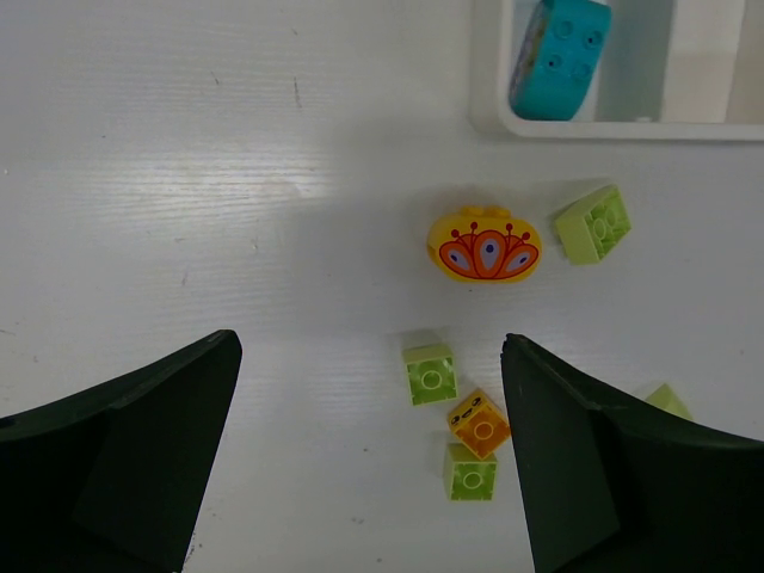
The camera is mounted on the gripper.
To close the horizontal gap between the green lego seen at (595,223) and the gripper by moving only the gripper, should it be shifted left or right?
Right
In this photo, which way should my eyes move to go from the green lego seen at (595,223) to the green brick seen at (431,370), left or right?
Left
